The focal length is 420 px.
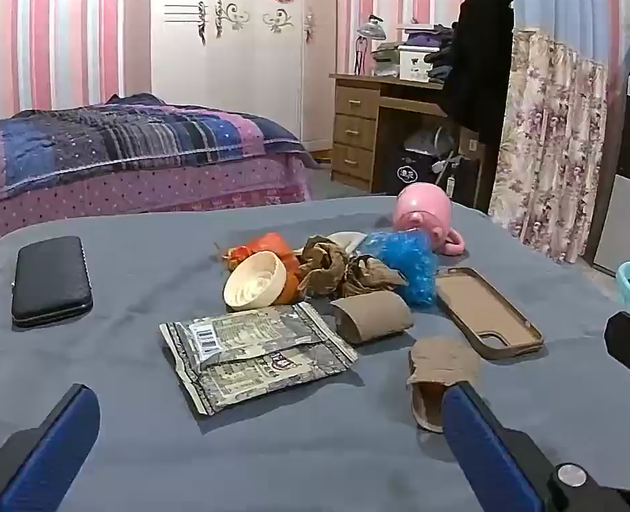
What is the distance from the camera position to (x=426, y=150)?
2446mm

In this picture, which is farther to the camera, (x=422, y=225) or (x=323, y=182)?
(x=323, y=182)

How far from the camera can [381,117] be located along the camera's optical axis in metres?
2.458

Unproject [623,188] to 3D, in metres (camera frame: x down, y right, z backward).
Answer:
(-0.339, 1.534, -1.635)

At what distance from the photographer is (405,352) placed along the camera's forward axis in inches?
12.83

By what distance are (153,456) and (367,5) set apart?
11.180ft

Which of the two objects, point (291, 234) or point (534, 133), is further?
point (534, 133)

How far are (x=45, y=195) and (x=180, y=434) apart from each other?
3.315 ft

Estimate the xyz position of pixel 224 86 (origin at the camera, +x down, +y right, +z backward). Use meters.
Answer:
(-1.168, -0.594, -2.665)

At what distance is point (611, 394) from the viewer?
0.918 ft

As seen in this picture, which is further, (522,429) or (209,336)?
(209,336)

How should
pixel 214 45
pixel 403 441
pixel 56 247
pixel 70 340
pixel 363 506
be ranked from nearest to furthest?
pixel 363 506, pixel 403 441, pixel 70 340, pixel 56 247, pixel 214 45

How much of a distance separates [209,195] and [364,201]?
30.69 inches

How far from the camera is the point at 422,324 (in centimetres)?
36.6

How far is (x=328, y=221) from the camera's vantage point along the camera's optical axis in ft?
1.748

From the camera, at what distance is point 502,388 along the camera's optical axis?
28.9 cm

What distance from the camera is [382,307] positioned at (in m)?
0.339

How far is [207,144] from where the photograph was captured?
126.4 centimetres

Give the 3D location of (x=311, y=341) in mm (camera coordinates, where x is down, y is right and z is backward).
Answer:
(65, -2, -314)

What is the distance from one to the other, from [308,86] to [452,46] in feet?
4.940

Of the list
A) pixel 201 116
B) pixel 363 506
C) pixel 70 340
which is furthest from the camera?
pixel 201 116

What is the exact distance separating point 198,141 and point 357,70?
2.085 m

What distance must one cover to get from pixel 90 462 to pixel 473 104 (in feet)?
6.690
